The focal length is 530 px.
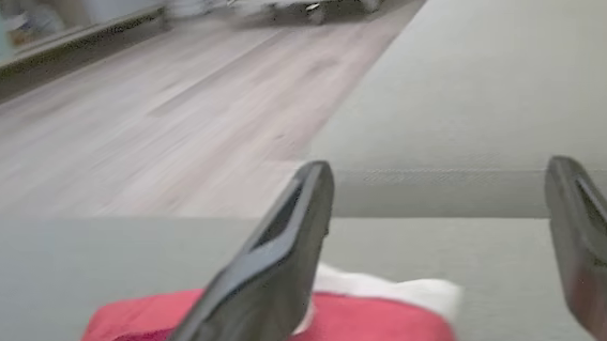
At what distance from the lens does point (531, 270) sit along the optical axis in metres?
0.322

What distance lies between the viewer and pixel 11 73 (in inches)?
111.44

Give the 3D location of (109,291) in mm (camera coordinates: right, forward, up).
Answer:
(-129, 410, -83)

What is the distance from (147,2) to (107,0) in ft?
0.859

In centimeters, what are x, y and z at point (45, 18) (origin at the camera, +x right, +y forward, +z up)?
(-114.9, 268.0, 69.9)

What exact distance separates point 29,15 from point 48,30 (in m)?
0.097

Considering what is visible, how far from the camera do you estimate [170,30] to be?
10.366ft

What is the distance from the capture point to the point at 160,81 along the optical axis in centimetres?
226.7

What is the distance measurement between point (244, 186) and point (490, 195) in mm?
864

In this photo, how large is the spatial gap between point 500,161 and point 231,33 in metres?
2.458

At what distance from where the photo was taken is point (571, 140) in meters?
0.511

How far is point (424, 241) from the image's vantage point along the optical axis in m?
0.385

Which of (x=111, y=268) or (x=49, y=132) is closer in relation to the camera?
(x=111, y=268)

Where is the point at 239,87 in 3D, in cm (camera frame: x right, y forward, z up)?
(-22.5, 201.5, 30.5)

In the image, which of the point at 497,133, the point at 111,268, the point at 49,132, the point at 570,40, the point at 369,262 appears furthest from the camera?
the point at 49,132

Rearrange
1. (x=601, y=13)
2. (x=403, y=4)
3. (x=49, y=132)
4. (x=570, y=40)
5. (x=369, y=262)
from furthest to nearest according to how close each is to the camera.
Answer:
(x=403, y=4), (x=49, y=132), (x=601, y=13), (x=570, y=40), (x=369, y=262)

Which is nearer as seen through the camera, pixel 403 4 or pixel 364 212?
pixel 364 212

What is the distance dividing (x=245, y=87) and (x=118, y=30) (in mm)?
1665

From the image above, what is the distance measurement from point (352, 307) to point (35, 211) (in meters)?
1.367

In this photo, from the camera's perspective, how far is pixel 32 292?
1.421 ft

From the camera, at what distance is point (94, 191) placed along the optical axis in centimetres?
147.5

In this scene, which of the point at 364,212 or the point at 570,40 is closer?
the point at 364,212

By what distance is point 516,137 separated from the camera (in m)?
0.541
